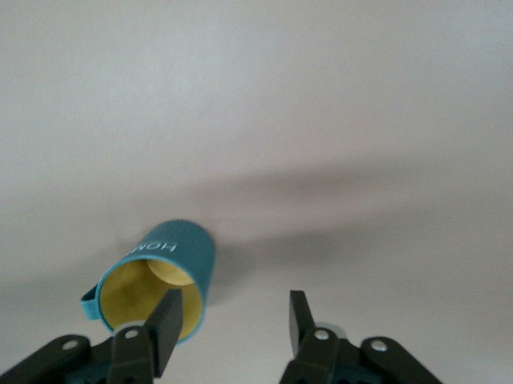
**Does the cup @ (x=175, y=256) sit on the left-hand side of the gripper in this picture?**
Yes

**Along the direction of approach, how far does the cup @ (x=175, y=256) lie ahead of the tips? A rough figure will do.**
Ignoring sideways offset, the cup @ (x=175, y=256) is ahead of the fingertips along the gripper's axis by 0.09 m.

